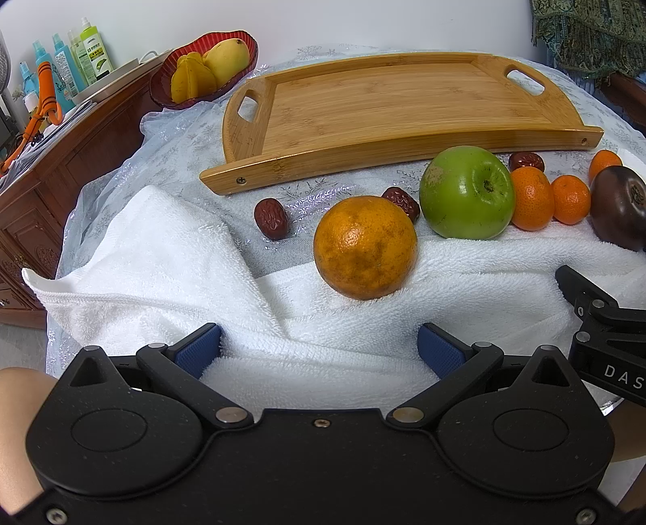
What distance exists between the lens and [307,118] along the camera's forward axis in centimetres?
28.3

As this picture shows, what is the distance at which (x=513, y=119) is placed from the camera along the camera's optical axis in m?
0.230

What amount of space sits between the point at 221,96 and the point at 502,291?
479 mm

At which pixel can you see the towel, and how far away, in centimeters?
(464, 278), 14.4 centimeters

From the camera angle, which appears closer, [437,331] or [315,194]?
[437,331]

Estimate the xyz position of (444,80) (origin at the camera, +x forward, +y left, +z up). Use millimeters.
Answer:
(306, -152, 214)

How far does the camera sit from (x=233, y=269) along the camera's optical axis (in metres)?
0.161

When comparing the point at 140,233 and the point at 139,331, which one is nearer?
the point at 139,331

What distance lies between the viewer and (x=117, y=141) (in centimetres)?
40.0

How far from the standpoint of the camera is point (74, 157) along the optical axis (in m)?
0.306

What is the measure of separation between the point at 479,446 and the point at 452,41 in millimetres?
822

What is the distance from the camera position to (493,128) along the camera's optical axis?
0.194m

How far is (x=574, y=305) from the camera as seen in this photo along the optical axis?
0.120 m

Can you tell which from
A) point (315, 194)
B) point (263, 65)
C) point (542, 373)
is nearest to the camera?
point (542, 373)

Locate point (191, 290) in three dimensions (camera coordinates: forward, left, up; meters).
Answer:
(0.158, 0.073, -0.021)

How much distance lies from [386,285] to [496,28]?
0.809 m

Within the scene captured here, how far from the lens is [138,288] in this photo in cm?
16.8

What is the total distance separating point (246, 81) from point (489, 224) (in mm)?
437
